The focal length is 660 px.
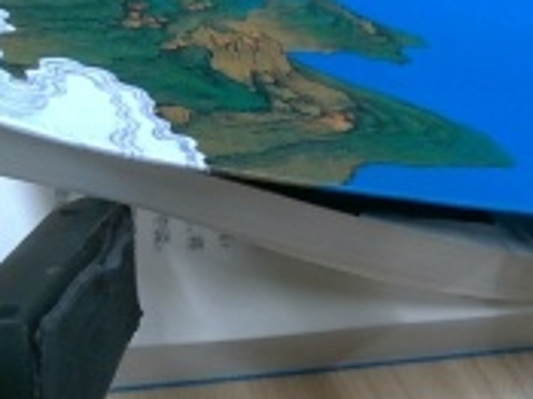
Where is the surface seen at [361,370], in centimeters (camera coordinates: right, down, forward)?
(2.0, 3.6, 14.0)

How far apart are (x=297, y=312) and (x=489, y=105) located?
0.056 meters

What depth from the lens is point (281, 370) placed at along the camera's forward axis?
138 mm

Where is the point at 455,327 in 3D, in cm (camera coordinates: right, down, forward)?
(4.0, 2.7, 13.7)

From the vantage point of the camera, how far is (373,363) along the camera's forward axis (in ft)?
0.463

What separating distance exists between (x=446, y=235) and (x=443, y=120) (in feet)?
0.084

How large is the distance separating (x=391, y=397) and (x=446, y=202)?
2.38 inches

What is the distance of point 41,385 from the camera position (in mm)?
66

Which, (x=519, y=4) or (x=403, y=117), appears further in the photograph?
(x=519, y=4)

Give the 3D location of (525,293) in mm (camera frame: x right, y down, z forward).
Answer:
(49, 18, 124)

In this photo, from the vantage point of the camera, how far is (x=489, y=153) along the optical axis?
10.9 cm

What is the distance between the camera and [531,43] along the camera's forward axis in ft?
0.484

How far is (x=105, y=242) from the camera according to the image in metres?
0.086

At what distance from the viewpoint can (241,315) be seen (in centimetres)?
13.4

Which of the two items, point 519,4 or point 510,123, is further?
point 519,4

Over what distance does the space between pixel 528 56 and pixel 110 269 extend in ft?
0.346

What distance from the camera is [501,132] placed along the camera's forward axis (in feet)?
0.381

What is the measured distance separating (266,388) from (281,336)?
1.2 cm

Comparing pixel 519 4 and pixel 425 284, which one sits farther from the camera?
pixel 519 4

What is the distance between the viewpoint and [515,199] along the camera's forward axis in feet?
0.318
